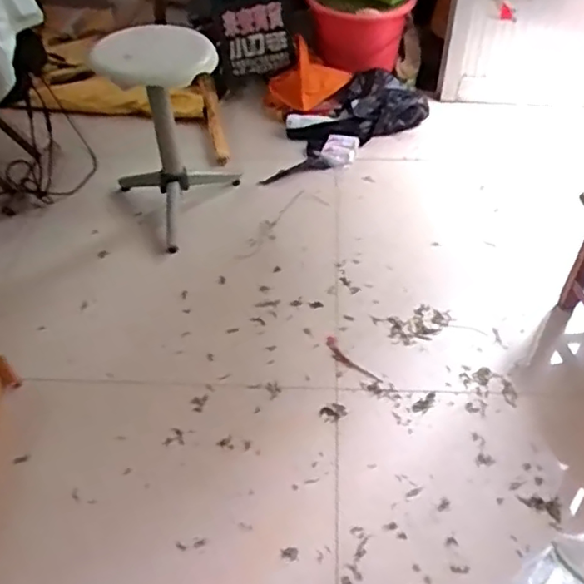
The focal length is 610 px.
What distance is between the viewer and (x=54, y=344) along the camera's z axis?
139.1 centimetres

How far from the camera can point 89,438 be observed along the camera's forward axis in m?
1.165

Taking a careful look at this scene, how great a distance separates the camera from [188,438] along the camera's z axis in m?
1.170

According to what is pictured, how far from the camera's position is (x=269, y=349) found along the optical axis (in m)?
1.308

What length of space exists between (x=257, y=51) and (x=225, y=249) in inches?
27.91

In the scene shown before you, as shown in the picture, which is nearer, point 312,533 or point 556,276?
point 312,533

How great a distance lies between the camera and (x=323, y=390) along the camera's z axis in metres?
1.247

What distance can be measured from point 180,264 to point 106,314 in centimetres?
21.9

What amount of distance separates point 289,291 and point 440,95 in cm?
97.0

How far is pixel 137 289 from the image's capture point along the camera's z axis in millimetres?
1449

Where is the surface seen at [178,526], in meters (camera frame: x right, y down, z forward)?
(-0.199, 0.411, 1.065)

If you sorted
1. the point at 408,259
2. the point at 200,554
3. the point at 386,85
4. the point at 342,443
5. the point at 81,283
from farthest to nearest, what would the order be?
the point at 386,85
the point at 408,259
the point at 81,283
the point at 342,443
the point at 200,554

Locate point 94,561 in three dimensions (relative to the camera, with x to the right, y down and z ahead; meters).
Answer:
(-0.334, 0.455, 1.028)

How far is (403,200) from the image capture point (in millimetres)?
1627

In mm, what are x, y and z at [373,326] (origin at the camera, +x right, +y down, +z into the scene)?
(183, 77, 1360)

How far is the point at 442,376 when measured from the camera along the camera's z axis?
126.3 cm

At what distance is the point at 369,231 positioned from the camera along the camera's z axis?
1.544 meters

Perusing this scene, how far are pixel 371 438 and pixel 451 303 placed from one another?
413 mm

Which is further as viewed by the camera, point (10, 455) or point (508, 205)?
point (508, 205)

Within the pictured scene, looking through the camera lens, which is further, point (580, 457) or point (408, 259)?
point (408, 259)

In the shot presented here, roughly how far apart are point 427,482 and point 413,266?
1.850ft

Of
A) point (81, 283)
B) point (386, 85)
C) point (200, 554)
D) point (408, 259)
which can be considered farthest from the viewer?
point (386, 85)

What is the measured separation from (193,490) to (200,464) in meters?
0.050
